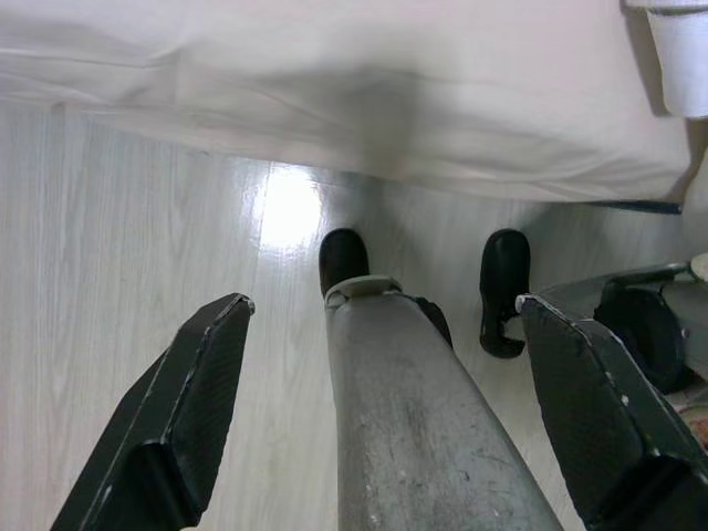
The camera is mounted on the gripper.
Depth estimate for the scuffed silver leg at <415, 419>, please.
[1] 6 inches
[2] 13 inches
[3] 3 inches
1
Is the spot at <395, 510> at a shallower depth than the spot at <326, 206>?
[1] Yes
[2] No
1
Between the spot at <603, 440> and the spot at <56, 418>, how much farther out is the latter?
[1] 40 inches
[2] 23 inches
2
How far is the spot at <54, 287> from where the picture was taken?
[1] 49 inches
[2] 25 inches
2
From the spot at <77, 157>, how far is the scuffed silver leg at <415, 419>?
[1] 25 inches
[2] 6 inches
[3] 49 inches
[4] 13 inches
1
